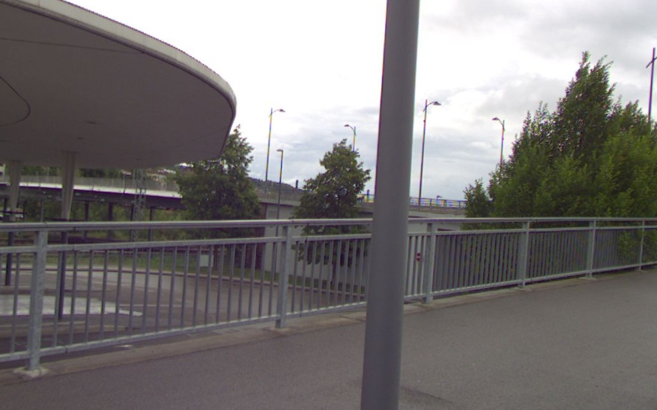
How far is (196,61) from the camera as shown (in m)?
13.4

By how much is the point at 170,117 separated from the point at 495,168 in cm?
804

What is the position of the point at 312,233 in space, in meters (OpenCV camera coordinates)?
(-1.34, 2.06, 51.23)

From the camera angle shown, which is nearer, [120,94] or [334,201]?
[120,94]

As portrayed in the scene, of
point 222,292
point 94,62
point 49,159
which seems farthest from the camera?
point 49,159

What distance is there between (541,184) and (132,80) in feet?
27.2

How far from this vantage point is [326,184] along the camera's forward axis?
51754 millimetres

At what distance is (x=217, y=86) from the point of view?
48.7 feet

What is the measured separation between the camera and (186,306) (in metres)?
33.5

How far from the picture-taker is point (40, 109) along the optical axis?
49.4 ft

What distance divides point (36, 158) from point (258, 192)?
89.2 ft

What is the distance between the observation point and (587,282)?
11.1 metres

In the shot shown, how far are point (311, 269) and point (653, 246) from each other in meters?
44.0

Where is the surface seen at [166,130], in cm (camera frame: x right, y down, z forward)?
(-486, -214, 1959)

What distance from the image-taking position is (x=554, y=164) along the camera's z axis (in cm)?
1456

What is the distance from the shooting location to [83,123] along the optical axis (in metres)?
17.2

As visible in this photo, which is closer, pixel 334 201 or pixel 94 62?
pixel 94 62

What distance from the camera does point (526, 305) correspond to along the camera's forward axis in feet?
28.1

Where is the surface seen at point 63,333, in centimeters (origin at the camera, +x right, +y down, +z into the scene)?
(-980, 462, 2364)

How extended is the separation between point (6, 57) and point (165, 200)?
63.3 m

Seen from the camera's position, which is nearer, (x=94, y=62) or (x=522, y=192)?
(x=94, y=62)

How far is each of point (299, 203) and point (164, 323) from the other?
30.8m

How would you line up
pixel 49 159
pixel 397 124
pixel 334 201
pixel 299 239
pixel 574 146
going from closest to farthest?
1. pixel 397 124
2. pixel 574 146
3. pixel 49 159
4. pixel 334 201
5. pixel 299 239
